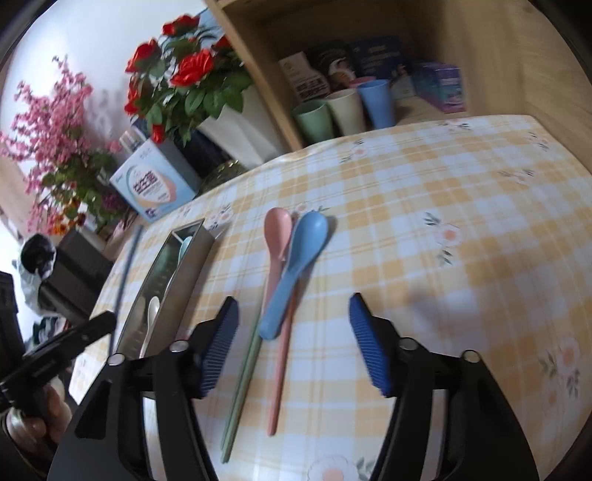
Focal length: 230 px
> When you look at this photo, can you tell me which of the two, pixel [286, 222] or pixel [426, 321], is positioned farther away from the camera that took it?
pixel [286, 222]
> pixel [191, 89] vs pixel [103, 174], which is further away
pixel [103, 174]
> pixel [390, 110] further than 90 cm from cam
Reply YES or NO.
NO
> depth of pixel [242, 421]
[centimeters] Digits only.
15.5
